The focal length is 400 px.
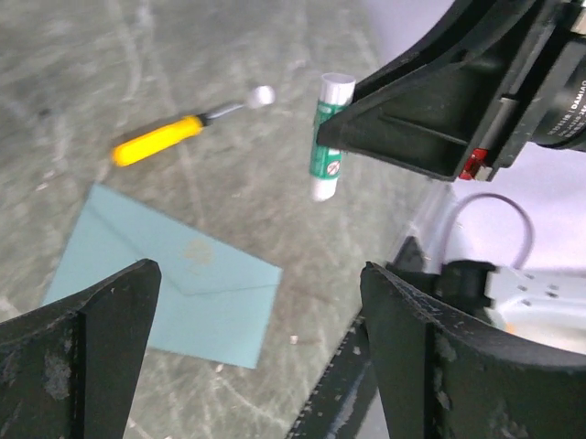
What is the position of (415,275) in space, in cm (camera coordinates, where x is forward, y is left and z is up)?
(58.9, -17.9, -8.3)

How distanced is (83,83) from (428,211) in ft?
1.988

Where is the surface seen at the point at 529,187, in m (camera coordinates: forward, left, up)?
(0.718, -0.419, 0.056)

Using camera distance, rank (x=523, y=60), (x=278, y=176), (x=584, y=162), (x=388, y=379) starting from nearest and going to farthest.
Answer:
1. (x=388, y=379)
2. (x=523, y=60)
3. (x=278, y=176)
4. (x=584, y=162)

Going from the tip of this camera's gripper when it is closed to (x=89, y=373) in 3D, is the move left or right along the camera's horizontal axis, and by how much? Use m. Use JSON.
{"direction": "left", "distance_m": 0.035}

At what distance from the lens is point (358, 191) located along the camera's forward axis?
574 mm

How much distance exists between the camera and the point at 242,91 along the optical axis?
42.1cm

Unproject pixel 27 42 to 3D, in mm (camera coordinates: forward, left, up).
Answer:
(274, 191, 128)

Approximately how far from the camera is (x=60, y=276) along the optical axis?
28.2 cm

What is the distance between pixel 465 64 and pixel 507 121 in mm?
37

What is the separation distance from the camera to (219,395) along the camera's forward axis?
381 millimetres

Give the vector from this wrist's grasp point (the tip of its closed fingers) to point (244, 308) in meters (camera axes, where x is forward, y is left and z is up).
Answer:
(0.258, 0.037, -0.074)

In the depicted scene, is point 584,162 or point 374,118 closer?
point 374,118

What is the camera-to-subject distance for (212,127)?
1.284 feet

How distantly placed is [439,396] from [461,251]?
82.8cm

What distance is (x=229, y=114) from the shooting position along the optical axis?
0.406 metres

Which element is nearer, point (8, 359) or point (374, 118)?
point (8, 359)

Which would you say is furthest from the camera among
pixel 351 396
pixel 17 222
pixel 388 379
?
pixel 351 396

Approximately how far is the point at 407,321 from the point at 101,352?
7.7cm

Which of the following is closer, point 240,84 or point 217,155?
point 217,155

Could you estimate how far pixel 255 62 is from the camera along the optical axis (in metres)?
0.438

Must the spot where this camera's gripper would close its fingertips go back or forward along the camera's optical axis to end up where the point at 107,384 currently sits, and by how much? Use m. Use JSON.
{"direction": "back", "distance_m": 0.047}

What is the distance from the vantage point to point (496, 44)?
19.1 cm

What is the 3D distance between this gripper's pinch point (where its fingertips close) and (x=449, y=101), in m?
0.141

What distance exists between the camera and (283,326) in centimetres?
45.0

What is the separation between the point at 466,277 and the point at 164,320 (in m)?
0.383

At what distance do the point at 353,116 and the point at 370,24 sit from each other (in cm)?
48.0
